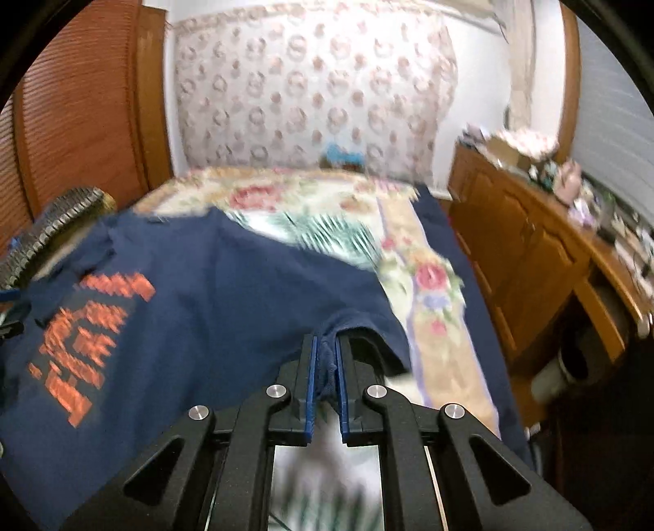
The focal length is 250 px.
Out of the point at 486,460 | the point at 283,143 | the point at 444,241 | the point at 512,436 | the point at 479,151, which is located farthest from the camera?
the point at 283,143

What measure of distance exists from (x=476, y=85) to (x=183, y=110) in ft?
7.71

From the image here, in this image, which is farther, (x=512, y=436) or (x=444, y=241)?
(x=444, y=241)

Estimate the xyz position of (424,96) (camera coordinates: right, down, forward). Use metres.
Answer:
(0.696, -1.307, 1.373)

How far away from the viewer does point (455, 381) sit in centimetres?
46.4

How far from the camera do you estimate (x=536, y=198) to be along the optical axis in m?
0.79

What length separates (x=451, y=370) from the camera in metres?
0.49

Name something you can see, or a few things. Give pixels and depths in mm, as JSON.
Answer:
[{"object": "navy T-shirt", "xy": [196, 327], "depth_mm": 220}, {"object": "bed", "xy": [433, 327], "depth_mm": 577}]

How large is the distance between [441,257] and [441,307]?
249 mm

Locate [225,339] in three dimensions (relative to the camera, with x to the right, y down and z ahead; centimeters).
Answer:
(-9.2, 5.5, 21.6)

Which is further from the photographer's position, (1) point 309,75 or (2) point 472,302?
(1) point 309,75

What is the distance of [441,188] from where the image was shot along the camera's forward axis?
5.999 ft

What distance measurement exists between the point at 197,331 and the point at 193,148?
224.5cm

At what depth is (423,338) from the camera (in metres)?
0.55

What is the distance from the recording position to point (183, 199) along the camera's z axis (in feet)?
3.34

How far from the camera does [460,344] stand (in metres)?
0.54

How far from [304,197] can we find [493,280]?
102.7 cm

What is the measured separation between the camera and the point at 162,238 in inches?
13.25
